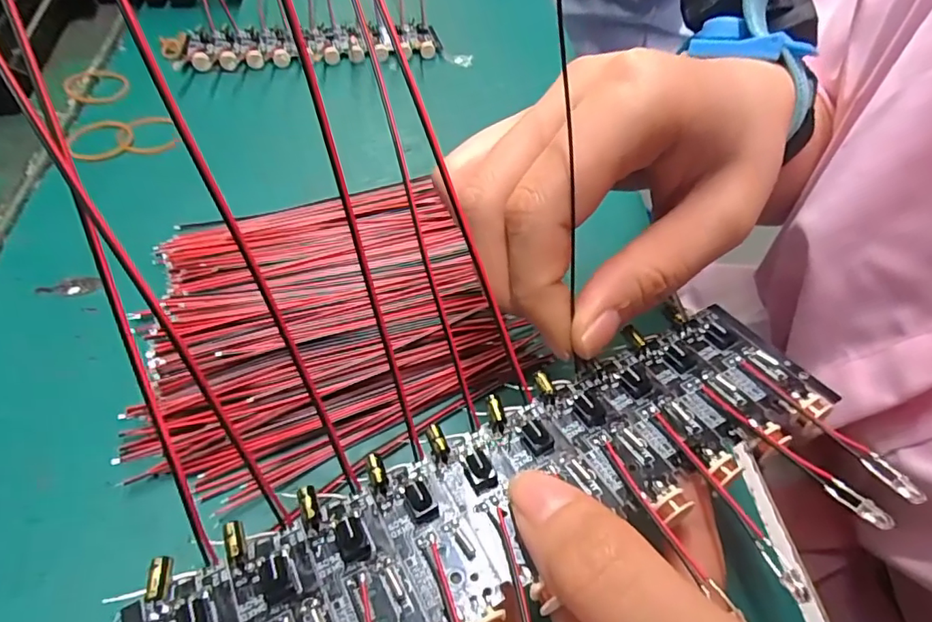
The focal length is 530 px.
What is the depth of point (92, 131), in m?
0.281
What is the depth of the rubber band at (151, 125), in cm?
29.1
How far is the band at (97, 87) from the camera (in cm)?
31.1
